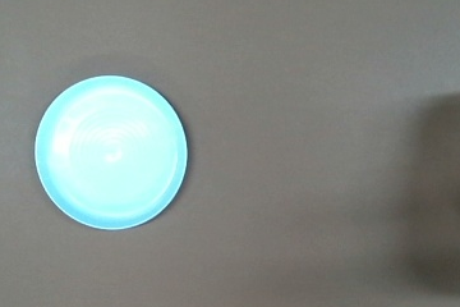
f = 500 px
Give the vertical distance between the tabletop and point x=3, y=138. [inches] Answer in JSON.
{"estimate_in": 0.0}

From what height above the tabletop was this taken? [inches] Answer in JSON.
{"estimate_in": 24.5}

